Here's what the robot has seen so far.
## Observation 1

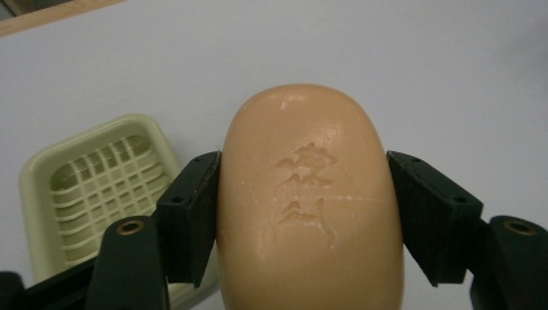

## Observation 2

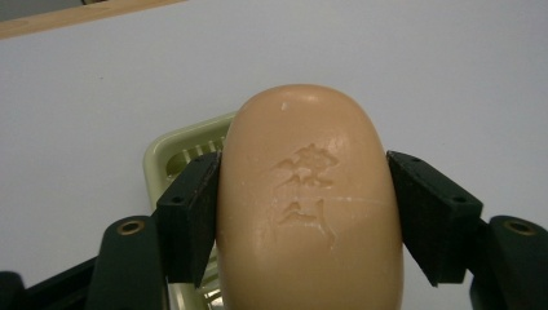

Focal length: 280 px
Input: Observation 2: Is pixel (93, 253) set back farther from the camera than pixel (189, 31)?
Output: no
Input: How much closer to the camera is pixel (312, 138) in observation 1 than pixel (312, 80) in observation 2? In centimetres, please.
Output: 16.6 cm
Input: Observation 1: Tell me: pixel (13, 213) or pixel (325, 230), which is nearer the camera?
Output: pixel (325, 230)
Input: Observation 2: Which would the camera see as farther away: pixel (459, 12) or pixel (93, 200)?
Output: pixel (459, 12)
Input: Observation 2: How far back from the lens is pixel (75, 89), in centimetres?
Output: 24.0 cm
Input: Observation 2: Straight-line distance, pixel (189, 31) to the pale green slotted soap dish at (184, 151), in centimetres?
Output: 15.8 cm
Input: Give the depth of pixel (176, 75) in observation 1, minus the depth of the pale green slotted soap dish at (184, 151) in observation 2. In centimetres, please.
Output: 7.0 cm
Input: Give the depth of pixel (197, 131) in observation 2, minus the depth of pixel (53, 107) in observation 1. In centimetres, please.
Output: -5.5 cm
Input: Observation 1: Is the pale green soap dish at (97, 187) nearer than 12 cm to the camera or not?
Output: no
